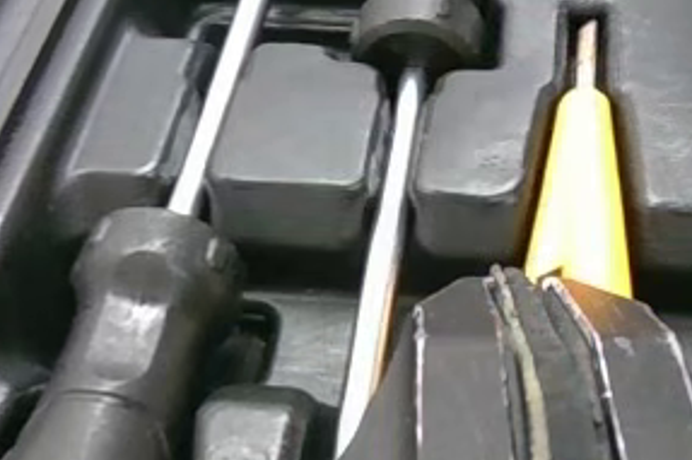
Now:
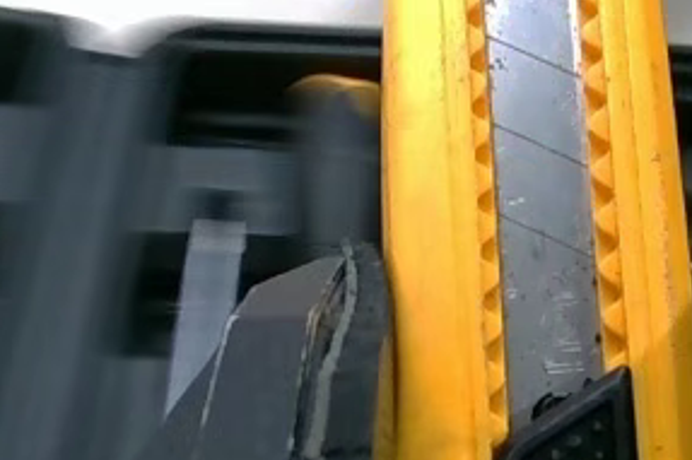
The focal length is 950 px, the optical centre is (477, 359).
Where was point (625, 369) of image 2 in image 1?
moved
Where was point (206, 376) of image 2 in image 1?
on the gripper
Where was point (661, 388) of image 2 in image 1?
moved
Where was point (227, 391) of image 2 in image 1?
on the gripper
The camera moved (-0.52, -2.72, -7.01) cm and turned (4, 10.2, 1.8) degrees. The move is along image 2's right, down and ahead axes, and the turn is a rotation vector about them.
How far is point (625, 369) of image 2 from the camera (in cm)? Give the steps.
In image 1: it moved, so can't triangulate
Estimated depth ≈ 8.5 cm
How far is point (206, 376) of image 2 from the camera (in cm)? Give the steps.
In image 1: it moves with the camera, so can't triangulate
Estimated depth ≈ 6.7 cm
